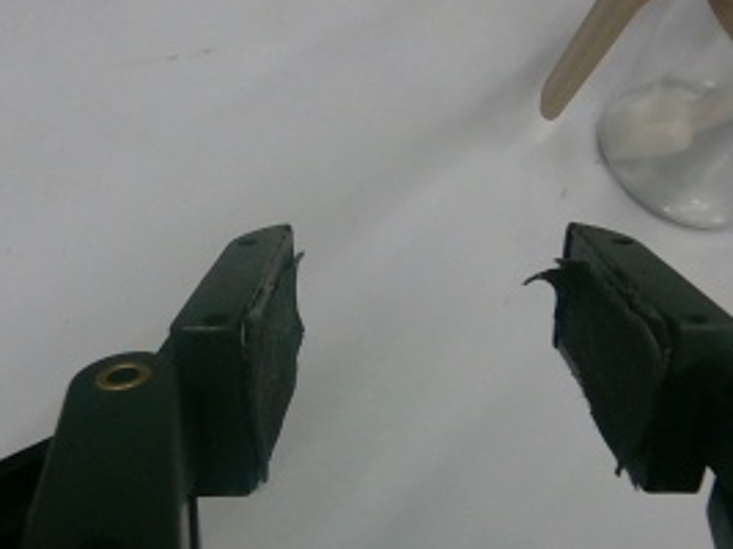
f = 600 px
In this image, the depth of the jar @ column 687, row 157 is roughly 9.0 in.
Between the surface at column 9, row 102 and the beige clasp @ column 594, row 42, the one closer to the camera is the beige clasp @ column 594, row 42.
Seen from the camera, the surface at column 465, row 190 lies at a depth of 9.0 in.
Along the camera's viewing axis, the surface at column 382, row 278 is 8.3 in out.
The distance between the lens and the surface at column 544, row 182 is 9.3 in.
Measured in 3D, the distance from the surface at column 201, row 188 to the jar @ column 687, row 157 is 7.3 in.
